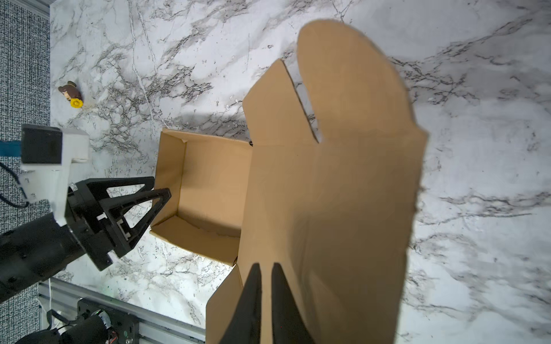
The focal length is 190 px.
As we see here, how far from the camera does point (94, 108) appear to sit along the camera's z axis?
455 mm

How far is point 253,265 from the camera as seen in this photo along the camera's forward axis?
0.296 feet

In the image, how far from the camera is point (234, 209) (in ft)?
0.997

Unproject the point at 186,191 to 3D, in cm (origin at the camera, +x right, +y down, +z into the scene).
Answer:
(-14.4, 4.3, 34.1)

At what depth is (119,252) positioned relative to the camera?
0.228 meters

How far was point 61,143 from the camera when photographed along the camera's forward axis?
18.9 centimetres

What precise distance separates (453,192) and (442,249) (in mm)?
59

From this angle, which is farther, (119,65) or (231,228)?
(119,65)

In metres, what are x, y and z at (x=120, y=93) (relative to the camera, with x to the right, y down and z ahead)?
(-0.319, -0.145, 0.419)

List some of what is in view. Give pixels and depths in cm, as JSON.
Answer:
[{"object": "small figurine", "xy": [72, 94], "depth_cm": 45.8}]

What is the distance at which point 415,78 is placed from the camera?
219 millimetres

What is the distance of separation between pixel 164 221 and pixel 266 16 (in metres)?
0.345

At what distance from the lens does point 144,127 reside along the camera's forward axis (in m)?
0.388

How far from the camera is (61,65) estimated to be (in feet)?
1.686

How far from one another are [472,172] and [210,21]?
1.350 ft

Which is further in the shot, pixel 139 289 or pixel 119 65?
pixel 119 65

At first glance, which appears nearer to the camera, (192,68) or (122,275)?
(192,68)

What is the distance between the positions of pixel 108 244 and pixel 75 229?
0.121ft
